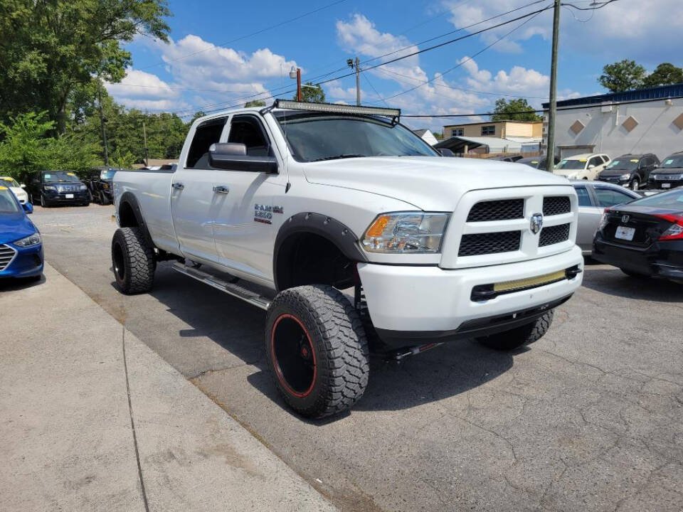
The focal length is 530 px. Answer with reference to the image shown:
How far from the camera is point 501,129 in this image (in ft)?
224

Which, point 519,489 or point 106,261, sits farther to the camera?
point 106,261

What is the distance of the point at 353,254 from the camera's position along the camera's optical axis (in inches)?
119

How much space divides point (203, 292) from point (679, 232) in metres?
5.77

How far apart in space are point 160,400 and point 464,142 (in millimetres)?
31649

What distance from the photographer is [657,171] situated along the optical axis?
20031 millimetres

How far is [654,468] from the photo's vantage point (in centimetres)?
281

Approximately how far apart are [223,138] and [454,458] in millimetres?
3247

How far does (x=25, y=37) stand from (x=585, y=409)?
38008mm

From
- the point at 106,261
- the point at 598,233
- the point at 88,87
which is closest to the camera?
the point at 598,233

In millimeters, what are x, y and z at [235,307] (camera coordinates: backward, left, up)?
(-6090, 1215, -589)

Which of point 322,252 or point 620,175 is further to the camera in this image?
point 620,175

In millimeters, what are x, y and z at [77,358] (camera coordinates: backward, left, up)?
(-4457, 2204, -859)

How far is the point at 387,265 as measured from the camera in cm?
294

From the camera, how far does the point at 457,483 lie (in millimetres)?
2717

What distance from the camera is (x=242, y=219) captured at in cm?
418

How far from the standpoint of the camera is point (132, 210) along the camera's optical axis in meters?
6.57

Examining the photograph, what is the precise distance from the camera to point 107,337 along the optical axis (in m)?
5.00

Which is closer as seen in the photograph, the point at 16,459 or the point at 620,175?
the point at 16,459

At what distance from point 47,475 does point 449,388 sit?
2563 millimetres

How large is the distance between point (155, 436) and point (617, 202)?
8.20 meters

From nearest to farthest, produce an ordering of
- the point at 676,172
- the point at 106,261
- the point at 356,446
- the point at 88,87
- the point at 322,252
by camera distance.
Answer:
the point at 356,446, the point at 322,252, the point at 106,261, the point at 676,172, the point at 88,87

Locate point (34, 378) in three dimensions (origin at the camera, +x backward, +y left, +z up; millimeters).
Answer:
(-4043, 2328, -931)
